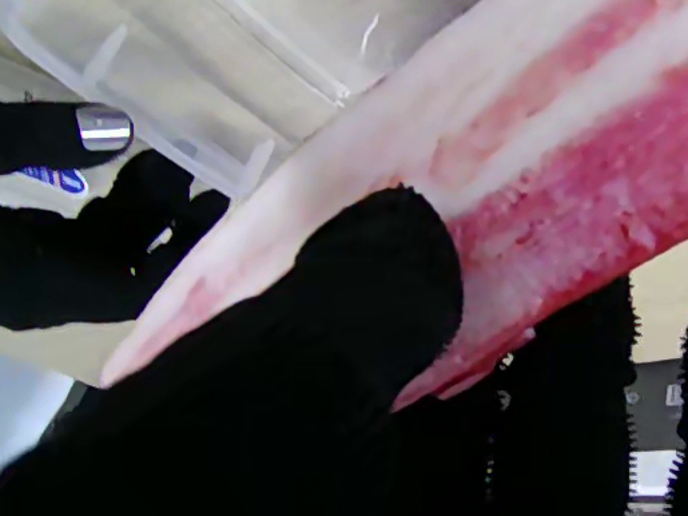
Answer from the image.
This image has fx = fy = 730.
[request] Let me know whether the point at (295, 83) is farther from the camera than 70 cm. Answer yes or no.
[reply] No
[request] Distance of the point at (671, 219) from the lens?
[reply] About 9.8 cm
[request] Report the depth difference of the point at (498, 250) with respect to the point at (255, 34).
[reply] About -20.6 cm
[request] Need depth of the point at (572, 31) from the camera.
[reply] About 11.2 cm
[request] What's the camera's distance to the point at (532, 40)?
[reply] About 11.6 cm
